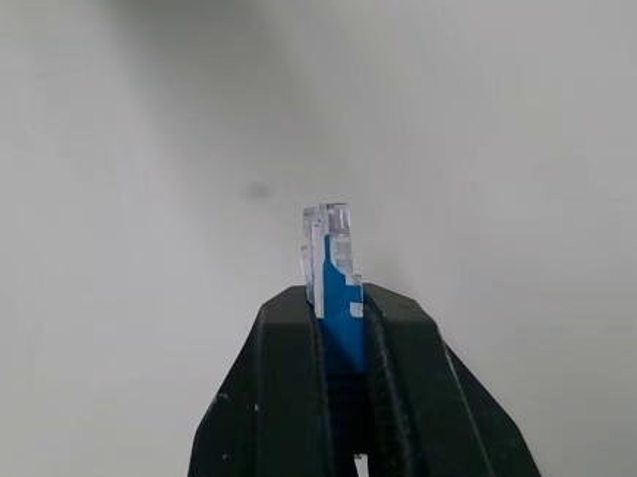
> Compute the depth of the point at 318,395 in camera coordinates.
Approximately 2.6 inches.
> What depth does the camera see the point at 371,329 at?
Approximately 3.2 inches.
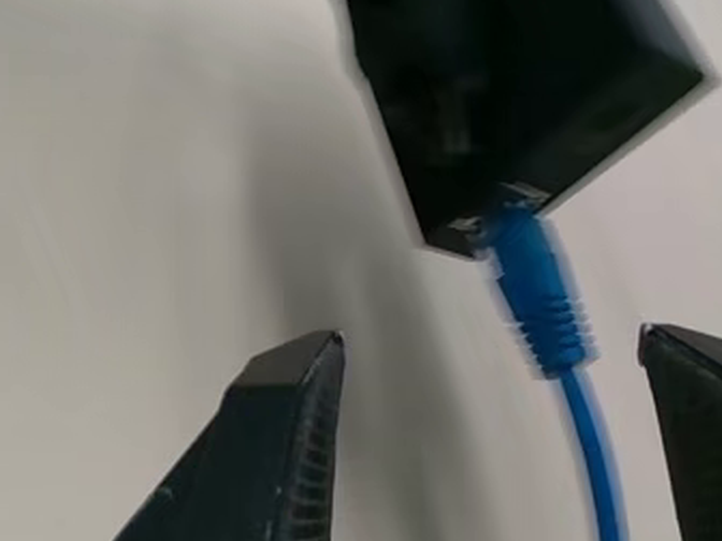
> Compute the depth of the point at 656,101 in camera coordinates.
Approximately 6.1 inches.
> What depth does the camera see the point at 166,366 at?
Approximately 9.6 inches.
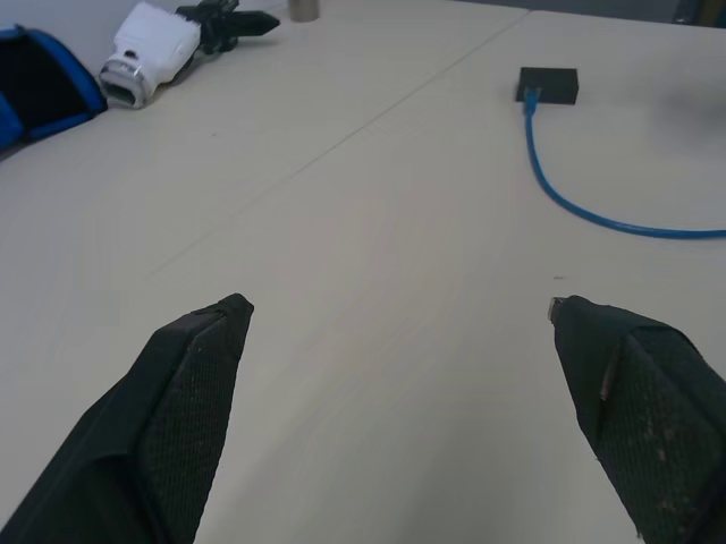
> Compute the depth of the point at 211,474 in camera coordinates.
Approximately 3.1 inches.
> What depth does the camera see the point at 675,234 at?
Approximately 10.8 inches.
